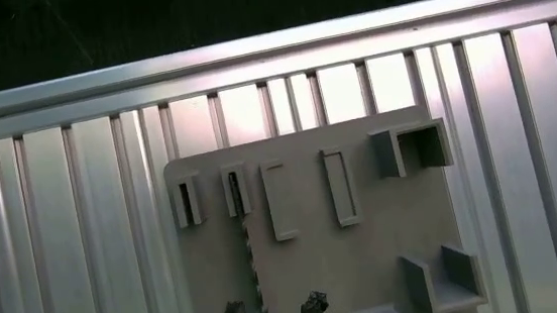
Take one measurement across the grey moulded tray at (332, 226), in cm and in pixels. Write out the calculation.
Actual size ≈ 20.6 cm
Edge pixels: (192, 292), (458, 232)
Apparent size = √((458 - 192)² + (292 - 232)²) = 273 px
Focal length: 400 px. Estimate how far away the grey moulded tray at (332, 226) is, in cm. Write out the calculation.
Depth = focal length × actual size / apparent size = 400 × 20.6 / 273 = 30.2 cm
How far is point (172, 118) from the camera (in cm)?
31.4
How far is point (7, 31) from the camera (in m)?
1.144
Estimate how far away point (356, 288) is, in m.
0.300
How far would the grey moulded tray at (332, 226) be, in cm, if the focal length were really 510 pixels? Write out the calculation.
Depth = focal length × actual size / apparent size = 510 × 20.6 / 273 = 38.5 cm
